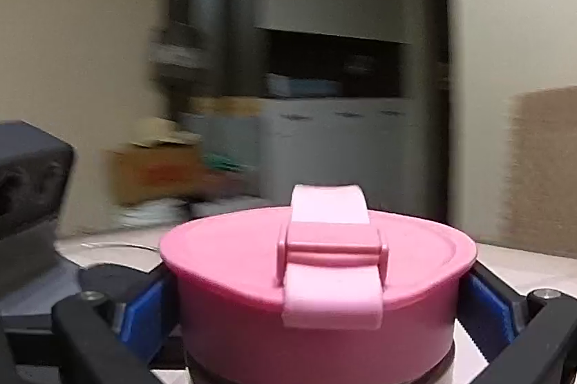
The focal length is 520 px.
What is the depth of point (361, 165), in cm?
302.9
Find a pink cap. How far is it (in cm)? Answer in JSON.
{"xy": [323, 295], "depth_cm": 10.5}
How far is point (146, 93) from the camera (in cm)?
249.0
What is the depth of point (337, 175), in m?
2.902
